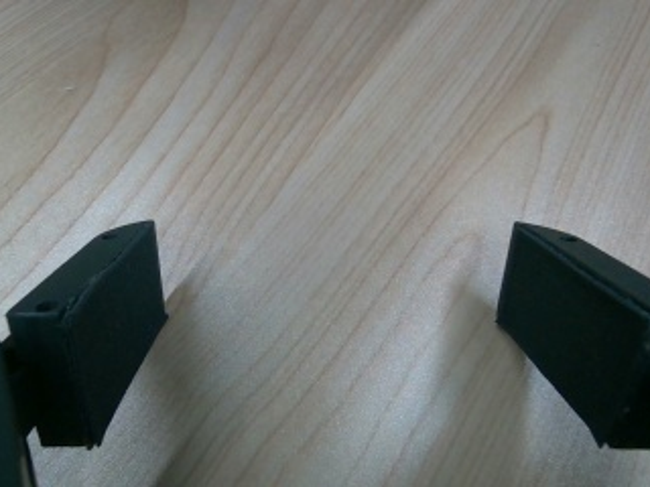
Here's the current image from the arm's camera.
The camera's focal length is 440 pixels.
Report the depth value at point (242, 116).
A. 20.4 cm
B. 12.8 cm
B.
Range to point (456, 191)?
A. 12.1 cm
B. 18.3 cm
A.
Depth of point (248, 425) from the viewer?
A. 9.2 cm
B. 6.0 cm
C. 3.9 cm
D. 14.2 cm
A.
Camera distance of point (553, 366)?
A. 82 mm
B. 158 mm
A.
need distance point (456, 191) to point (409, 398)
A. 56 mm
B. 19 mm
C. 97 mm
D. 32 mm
A.
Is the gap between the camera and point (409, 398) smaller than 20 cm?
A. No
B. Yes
B.
